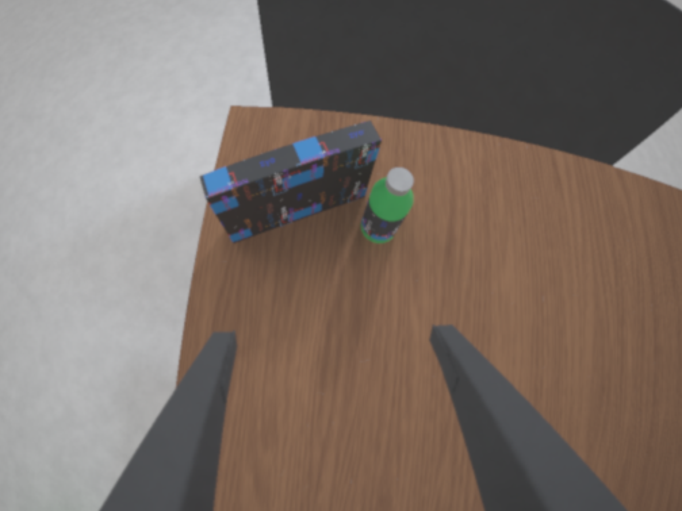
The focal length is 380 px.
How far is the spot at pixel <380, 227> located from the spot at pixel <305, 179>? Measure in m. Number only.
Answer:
0.12
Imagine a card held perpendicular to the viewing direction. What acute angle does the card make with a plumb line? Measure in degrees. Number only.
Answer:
73
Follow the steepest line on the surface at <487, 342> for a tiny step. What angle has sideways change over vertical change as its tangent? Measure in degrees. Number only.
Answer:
90
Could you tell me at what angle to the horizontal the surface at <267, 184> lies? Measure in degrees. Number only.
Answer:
89
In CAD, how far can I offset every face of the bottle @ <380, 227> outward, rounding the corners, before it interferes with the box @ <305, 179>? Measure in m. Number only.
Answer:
0.02
